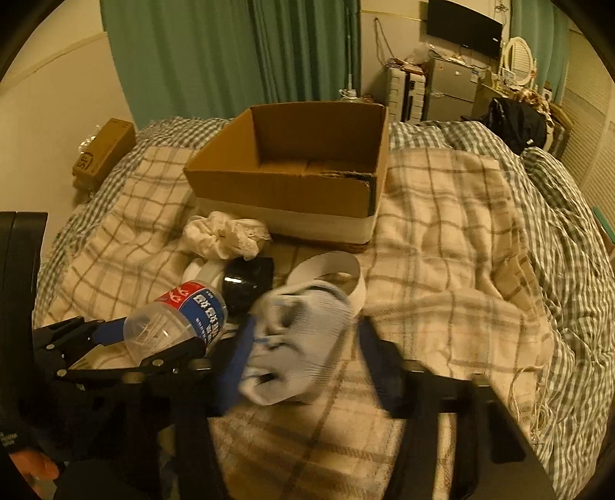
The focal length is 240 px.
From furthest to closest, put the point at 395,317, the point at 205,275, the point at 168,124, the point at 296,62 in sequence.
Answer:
the point at 296,62, the point at 168,124, the point at 205,275, the point at 395,317

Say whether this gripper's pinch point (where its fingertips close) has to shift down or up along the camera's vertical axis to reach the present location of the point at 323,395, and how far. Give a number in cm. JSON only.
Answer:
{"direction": "down", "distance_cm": 5.5}

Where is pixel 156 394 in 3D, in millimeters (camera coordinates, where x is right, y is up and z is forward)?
(-52, -47, 60)

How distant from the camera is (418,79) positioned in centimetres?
122.2

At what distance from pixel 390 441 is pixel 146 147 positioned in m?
0.682

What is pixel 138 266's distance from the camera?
11.28 inches

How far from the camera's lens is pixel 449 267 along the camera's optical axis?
238 millimetres

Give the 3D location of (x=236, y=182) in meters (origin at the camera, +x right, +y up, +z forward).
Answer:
(-0.072, 0.077, 0.229)

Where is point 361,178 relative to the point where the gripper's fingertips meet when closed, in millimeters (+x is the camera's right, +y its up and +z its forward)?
(44, 102, 56)

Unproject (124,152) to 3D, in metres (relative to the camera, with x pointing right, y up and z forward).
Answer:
(-0.499, 0.290, 0.461)

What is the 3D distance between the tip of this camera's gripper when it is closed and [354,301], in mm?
98

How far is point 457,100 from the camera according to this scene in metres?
1.261

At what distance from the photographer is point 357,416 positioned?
0.402 feet

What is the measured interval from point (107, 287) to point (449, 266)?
1.551 ft

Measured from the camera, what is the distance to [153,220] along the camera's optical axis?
1.131 ft

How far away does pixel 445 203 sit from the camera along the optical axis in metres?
0.282

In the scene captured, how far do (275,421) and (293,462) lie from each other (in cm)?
3.1

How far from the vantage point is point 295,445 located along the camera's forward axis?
4.18 inches

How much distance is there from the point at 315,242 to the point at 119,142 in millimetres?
610

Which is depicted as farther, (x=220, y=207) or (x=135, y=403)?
(x=220, y=207)

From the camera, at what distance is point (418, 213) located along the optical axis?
0.924 feet

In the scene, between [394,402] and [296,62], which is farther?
[296,62]

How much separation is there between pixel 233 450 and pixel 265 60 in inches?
92.90

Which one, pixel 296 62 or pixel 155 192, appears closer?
pixel 155 192

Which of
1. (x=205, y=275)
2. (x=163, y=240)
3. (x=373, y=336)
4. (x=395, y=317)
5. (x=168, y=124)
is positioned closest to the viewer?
(x=373, y=336)

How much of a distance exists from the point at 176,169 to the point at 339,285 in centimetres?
39.2

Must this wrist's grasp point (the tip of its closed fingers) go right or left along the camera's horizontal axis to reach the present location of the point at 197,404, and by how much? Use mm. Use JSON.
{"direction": "left", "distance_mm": 34}
